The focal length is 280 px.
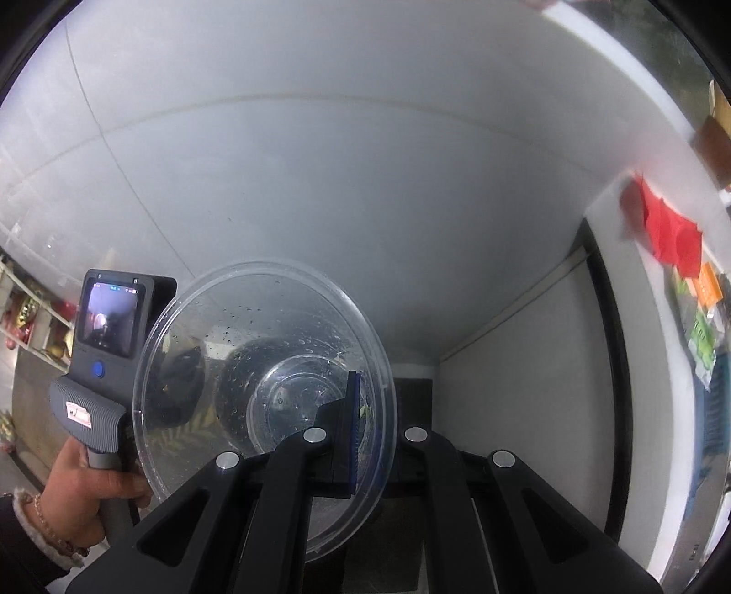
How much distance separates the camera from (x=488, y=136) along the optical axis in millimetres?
183

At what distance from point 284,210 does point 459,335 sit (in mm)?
493

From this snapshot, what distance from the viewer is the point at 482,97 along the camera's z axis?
0.151 m

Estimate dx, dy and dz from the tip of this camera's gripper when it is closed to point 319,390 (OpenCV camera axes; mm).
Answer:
(-26, 7, 18)

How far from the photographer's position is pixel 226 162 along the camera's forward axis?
0.221 metres

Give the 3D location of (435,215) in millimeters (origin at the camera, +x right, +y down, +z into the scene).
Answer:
(76, -103, 285)

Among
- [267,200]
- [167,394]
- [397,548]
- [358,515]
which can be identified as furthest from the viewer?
[397,548]

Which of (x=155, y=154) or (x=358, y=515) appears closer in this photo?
(x=358, y=515)

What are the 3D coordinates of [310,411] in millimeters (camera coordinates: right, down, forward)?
(-30, 55, 146)

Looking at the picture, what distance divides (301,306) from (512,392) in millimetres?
436

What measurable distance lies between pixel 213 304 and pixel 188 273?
404 mm

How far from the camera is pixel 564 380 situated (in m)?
0.295

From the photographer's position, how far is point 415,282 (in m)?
0.425

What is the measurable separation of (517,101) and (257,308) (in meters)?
0.230

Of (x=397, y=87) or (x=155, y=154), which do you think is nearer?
(x=397, y=87)

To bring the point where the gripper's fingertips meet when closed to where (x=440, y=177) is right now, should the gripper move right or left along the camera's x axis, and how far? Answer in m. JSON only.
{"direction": "right", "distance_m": 0.069}

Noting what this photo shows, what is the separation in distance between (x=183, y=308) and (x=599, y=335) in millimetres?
380

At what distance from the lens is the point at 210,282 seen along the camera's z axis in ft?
0.364

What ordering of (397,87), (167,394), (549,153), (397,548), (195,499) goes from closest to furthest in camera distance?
(195,499), (167,394), (397,87), (549,153), (397,548)

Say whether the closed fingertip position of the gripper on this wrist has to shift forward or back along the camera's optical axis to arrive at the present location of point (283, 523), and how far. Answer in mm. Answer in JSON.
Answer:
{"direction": "back", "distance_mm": 85}

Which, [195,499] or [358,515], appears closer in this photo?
[195,499]

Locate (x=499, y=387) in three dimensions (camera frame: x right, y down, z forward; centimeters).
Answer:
(25.3, 14.4, 47.1)

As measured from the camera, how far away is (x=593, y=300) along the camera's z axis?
25.6cm

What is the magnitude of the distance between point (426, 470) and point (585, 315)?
1.095 ft

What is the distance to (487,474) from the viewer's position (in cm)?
6.3

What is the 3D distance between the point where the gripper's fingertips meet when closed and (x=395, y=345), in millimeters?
617

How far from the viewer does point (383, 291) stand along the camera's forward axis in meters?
0.461
